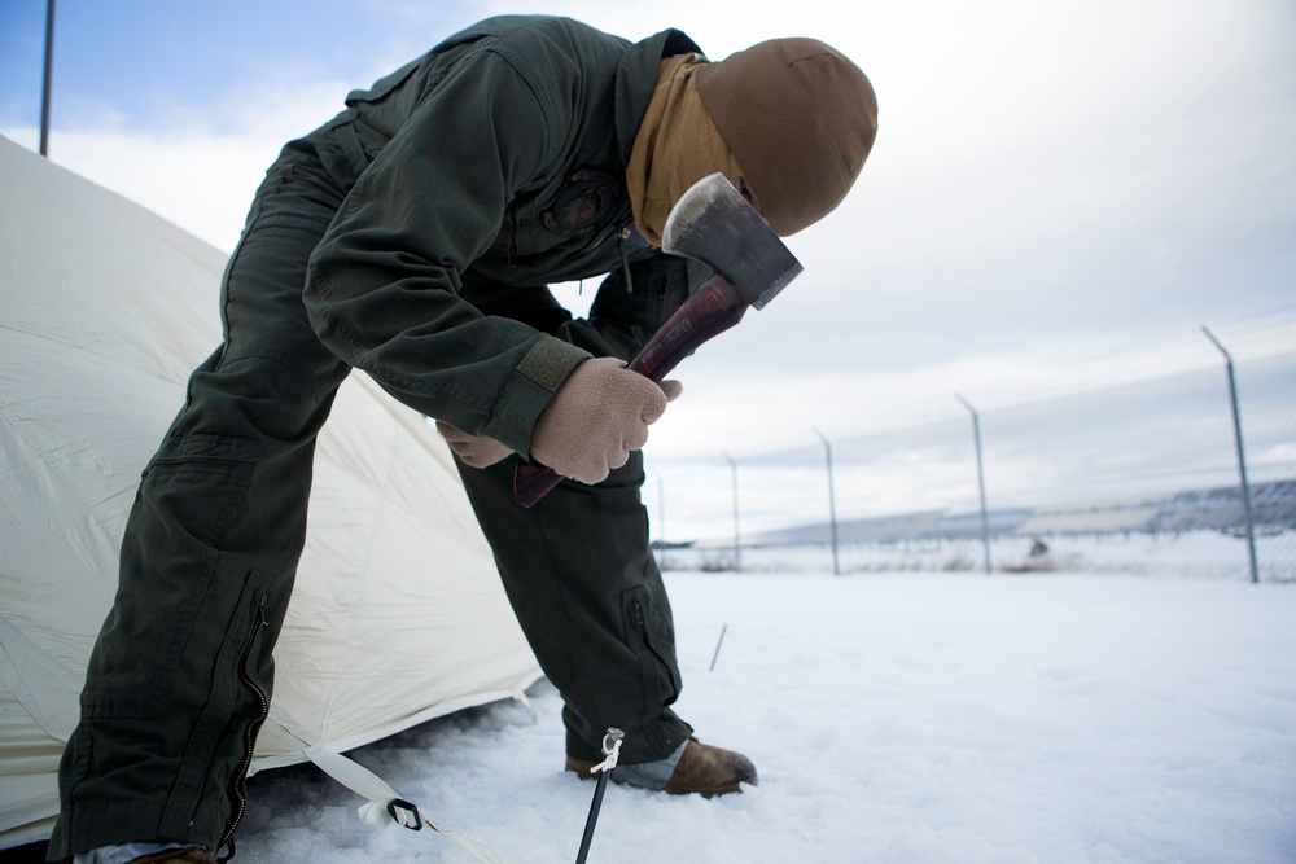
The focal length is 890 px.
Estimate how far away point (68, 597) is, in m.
1.096
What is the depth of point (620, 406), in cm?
83.9
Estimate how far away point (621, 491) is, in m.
1.364
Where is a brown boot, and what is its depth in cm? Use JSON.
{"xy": [691, 771], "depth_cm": 133.0}
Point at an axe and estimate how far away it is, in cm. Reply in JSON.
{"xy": [713, 301], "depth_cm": 90.4}
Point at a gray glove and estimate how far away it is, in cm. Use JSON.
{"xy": [599, 419], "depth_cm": 83.4}
